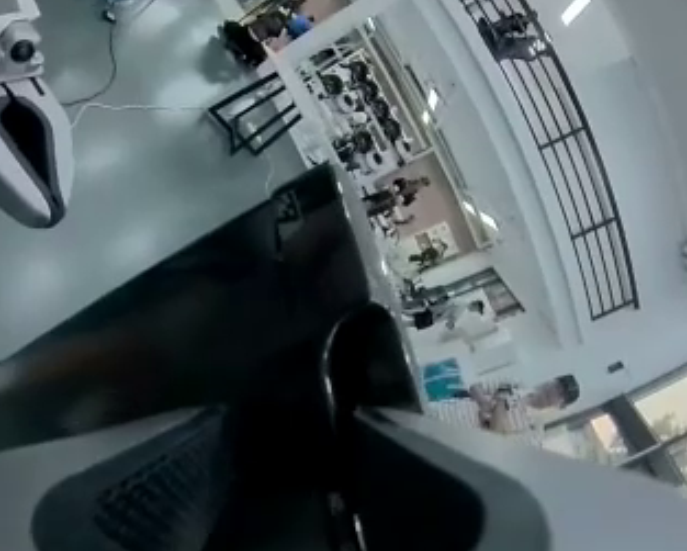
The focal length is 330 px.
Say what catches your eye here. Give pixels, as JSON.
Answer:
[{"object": "door", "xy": [163, 330]}]

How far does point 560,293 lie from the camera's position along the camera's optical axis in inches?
158.42

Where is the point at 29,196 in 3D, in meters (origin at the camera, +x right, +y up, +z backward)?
(-0.200, 0.048, -0.154)

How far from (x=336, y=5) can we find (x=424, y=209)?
4.799 m

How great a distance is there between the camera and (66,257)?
101.2 centimetres

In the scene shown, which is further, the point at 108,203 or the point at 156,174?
the point at 156,174

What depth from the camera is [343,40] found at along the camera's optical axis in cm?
381.6

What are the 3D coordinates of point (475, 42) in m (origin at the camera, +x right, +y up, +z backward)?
(1.604, 2.630, -3.248)

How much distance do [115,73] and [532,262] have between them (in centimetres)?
495.0

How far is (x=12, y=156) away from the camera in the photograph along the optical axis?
13.9 centimetres

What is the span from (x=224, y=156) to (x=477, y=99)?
3.014 meters

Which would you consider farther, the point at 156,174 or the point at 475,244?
the point at 475,244

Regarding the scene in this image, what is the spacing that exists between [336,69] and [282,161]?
1.588 meters

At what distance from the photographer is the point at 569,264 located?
3.854 m

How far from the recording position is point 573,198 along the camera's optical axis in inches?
150.07

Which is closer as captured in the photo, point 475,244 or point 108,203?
point 108,203

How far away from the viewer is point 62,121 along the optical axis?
184mm

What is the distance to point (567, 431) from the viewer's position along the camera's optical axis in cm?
344.9
